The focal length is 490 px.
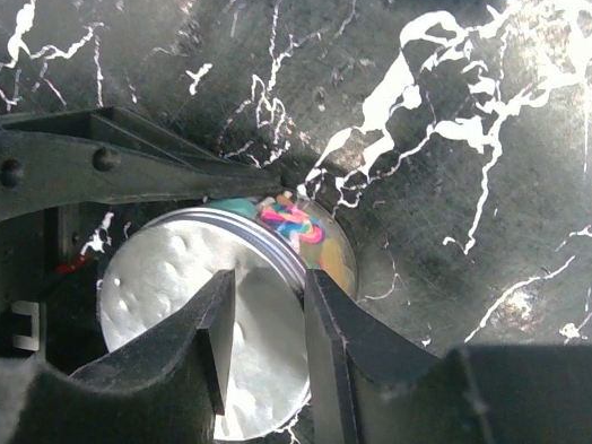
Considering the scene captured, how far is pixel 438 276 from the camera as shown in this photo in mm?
203

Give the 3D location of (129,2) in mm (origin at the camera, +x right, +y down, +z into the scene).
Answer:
(-75, -99, 215)

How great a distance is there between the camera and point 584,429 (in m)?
0.032

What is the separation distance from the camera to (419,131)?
190 mm

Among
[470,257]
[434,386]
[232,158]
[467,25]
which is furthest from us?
[232,158]

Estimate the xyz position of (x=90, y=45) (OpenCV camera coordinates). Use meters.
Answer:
(-0.098, -0.084, 0.227)

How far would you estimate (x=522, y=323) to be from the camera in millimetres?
197

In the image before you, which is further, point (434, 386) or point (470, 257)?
point (470, 257)

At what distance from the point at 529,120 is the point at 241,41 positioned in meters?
0.116

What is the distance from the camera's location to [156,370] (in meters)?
0.073

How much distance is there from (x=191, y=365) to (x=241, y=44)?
157 millimetres

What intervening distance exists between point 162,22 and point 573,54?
0.532 feet

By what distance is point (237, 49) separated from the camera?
0.670ft

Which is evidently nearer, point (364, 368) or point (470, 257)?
point (364, 368)

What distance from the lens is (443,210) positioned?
0.195 m

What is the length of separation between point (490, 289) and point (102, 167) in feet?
0.499

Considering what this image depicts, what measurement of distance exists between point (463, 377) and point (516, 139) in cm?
16.4

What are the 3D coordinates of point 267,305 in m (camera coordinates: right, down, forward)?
(-0.009, 0.026, 0.154)

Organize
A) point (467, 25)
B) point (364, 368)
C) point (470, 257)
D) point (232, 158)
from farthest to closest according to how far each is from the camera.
1. point (232, 158)
2. point (470, 257)
3. point (467, 25)
4. point (364, 368)

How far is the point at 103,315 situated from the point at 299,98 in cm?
11.4

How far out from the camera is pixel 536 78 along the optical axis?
17.2cm

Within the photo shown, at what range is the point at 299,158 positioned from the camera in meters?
0.209

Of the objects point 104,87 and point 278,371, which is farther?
point 104,87
